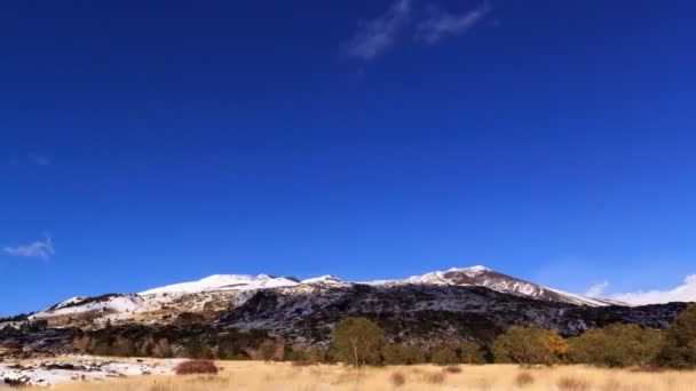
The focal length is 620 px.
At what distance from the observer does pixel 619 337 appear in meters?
54.0

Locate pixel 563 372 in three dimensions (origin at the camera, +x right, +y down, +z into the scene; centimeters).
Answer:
(1203, 986, 3466)

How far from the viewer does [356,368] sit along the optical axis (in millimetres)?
51844

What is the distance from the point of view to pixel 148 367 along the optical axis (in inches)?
2189

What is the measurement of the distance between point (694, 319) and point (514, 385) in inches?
983

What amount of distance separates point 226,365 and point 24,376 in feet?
124

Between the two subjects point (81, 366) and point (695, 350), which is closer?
point (695, 350)

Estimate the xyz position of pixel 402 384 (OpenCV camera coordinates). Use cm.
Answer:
(207, 721, 2367)

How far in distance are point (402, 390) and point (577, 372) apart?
17.8 m

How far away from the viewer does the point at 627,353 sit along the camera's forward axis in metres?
50.4

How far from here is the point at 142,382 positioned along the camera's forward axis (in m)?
25.4

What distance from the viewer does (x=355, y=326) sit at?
6475 centimetres

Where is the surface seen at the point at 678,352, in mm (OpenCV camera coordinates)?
(23056, 10989, 43406)

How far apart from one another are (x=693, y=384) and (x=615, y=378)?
15.3 ft

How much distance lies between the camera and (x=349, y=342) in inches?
2525

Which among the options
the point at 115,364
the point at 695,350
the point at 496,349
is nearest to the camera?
the point at 695,350

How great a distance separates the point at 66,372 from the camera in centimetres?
3984

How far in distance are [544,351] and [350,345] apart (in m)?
21.1

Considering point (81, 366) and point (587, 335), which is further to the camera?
point (587, 335)

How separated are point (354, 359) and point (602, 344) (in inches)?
937

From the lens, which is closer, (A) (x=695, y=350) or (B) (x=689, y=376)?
(B) (x=689, y=376)

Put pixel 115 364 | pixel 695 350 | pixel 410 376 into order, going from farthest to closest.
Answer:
pixel 115 364, pixel 695 350, pixel 410 376

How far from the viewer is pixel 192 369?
48.8 m
